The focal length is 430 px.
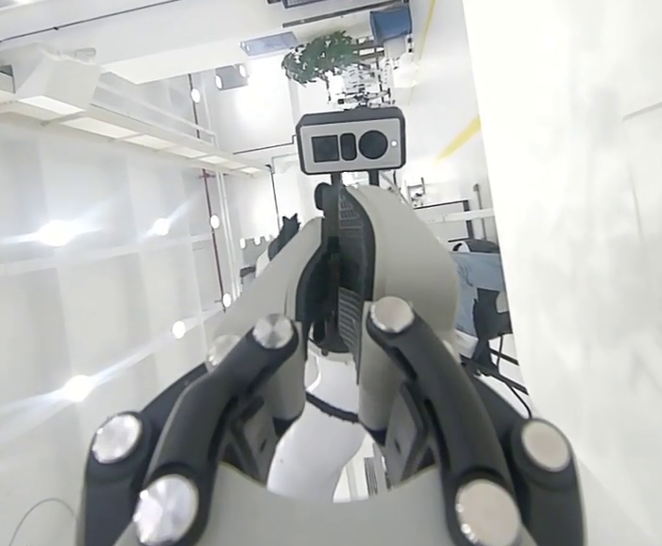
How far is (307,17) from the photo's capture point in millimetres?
4784

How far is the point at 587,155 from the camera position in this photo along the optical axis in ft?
0.878

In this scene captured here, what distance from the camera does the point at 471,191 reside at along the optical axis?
3.565 metres

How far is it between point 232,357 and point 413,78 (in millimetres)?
6051

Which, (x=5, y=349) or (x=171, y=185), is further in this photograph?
(x=171, y=185)

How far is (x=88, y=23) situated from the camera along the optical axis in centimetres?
472.3

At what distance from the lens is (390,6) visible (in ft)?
15.820

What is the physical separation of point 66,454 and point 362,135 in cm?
576.3

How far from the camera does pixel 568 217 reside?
31.8 cm

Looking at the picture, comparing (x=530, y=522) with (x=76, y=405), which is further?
(x=76, y=405)

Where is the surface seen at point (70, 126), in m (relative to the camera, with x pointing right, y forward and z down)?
(-3.345, 5.153, -1.911)

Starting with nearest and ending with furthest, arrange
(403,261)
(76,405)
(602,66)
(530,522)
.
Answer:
(530,522), (403,261), (602,66), (76,405)

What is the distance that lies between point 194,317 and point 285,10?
4656mm

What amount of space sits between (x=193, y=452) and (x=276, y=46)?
6231 millimetres

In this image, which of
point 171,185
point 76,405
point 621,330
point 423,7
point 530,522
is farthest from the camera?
point 171,185

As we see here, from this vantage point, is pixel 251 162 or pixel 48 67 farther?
pixel 251 162

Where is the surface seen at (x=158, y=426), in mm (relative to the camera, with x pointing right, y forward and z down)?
(-30, 78, 26)

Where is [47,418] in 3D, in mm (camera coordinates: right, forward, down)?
(-2980, 4689, 1479)

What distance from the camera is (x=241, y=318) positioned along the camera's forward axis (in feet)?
0.318

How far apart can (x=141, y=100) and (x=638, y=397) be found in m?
6.608

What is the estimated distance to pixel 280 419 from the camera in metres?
0.093

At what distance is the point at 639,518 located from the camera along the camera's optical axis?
0.991ft

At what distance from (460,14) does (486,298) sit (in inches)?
85.20
